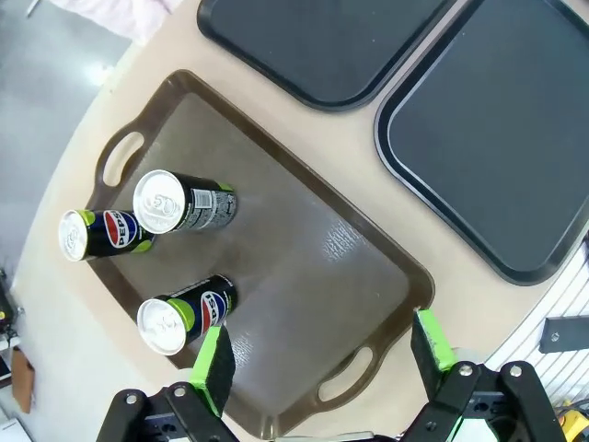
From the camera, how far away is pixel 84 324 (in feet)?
1.416

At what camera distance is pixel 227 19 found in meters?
0.344

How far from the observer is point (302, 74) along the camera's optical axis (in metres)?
0.334

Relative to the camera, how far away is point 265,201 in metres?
0.354

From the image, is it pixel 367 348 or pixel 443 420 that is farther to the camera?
pixel 367 348

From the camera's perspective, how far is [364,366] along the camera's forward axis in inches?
13.63

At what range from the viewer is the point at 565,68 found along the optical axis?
271 millimetres

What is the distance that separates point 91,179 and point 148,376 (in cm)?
29.2

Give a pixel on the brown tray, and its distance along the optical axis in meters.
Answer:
[304, 249], 0.351 meters

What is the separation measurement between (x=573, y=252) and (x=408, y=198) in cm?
21.3

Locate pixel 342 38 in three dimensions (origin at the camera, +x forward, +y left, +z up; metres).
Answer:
(0.321, -0.046, 0.221)

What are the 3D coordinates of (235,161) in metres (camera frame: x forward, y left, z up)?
(0.357, 0.073, 0.084)

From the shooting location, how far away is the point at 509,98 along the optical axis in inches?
11.52

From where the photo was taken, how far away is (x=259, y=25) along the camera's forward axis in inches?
13.26

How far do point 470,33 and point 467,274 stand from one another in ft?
0.894

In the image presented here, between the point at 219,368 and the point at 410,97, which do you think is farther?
the point at 410,97

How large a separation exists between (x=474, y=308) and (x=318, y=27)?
357mm

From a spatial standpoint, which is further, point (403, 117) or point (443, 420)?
point (403, 117)
